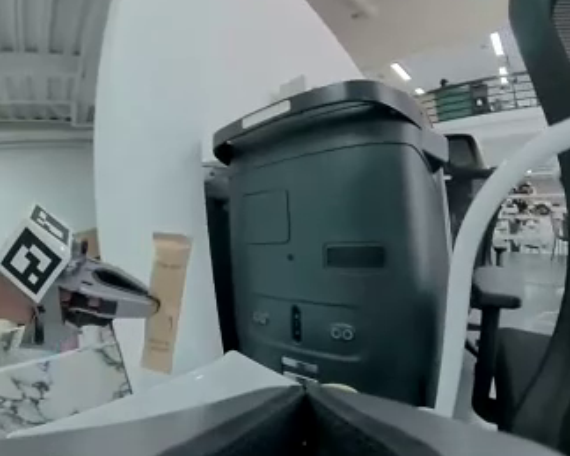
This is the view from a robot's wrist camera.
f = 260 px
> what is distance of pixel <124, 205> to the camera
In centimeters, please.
~53.9 centimeters.
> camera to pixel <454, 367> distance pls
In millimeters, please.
~160 millimeters.
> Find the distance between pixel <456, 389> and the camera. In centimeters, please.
~16.0 centimeters.
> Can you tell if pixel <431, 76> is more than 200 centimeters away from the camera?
Yes.
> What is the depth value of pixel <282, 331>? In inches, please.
~23.8 inches.
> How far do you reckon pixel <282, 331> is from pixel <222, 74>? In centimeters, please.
~163.3 centimeters.
